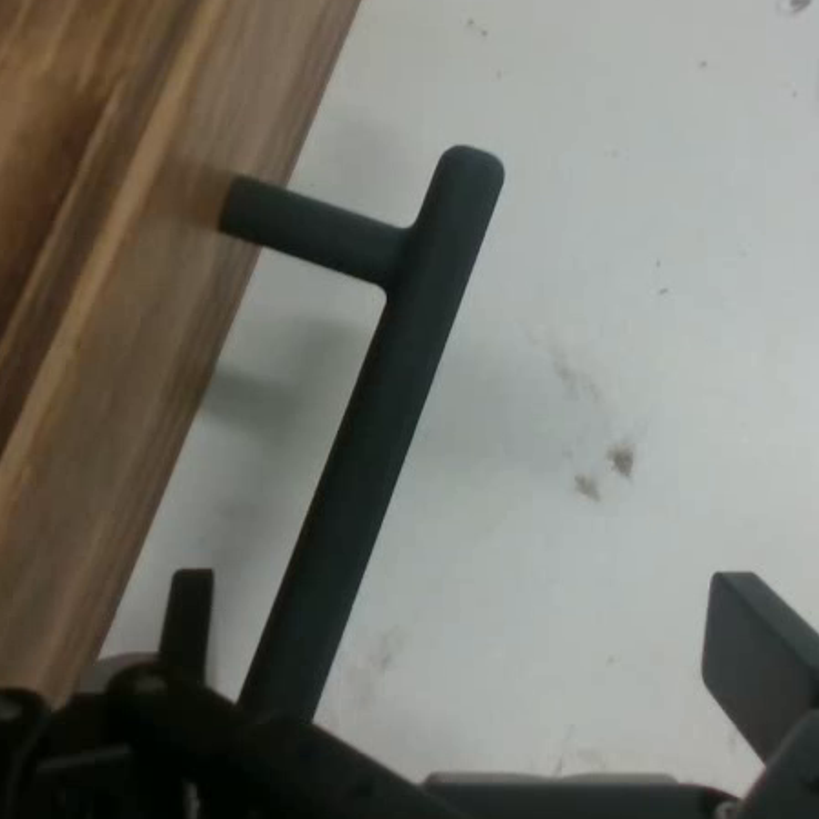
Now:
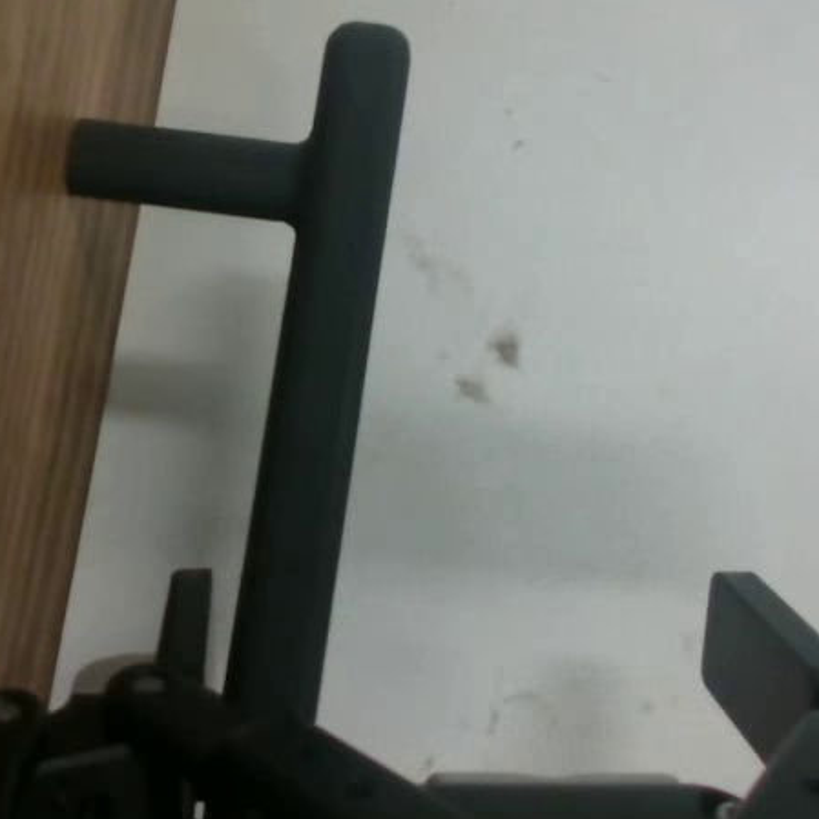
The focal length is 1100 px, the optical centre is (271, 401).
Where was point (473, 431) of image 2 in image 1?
[581, 522]
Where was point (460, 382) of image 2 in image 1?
[578, 479]
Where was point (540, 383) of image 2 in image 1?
[646, 495]
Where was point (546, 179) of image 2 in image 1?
[681, 325]
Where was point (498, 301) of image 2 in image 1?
[622, 418]
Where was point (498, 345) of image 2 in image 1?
[616, 456]
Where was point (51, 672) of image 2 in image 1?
hidden
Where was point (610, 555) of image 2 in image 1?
[679, 651]
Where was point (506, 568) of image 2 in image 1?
[588, 643]
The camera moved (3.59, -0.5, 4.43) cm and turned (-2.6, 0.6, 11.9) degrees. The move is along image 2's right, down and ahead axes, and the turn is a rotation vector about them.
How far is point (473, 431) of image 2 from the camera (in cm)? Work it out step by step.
Same point in image 1: (581, 522)
Lens distortion: small
Without the rotation = (581, 522) rotated by (2.6, -0.6, -11.9) degrees = (581, 407)
Disparity in x = 581 - 473 = 108 px
Pixels from centre = 581 - 271 = 310 px
Depth = (focal length * move right - pixels from centre * move ahead) / disparity = (1100 * 3.59 - 310 * 4.43) / 108 = (3949 - 1373.3) / 108 = 2575.7 / 108 = 23.8 cm
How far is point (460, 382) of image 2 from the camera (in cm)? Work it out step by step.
Same point in image 1: (578, 479)
Lens distortion: small
Without the rotation = (578, 479) rotated by (2.6, -0.6, -11.9) degrees = (570, 366)
Disparity in x = 570 - 460 = 110 px
Pixels from centre = 570 - 271 = 299 px
Depth = (focal length * move right - pixels from centre * move ahead) / disparity = (1100 * 3.59 - 299 * 4.43) / 110 = (3949 - 1324.57) / 110 = 2624.43 / 110 = 23.9 cm
